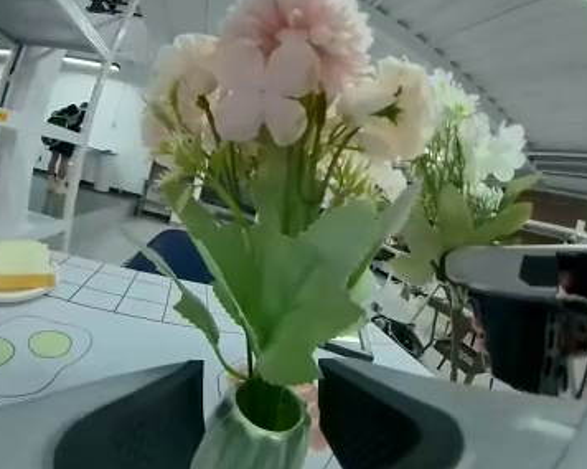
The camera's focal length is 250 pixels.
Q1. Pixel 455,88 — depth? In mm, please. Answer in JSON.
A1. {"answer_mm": 191}

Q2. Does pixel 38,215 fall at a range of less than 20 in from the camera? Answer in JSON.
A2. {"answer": false}

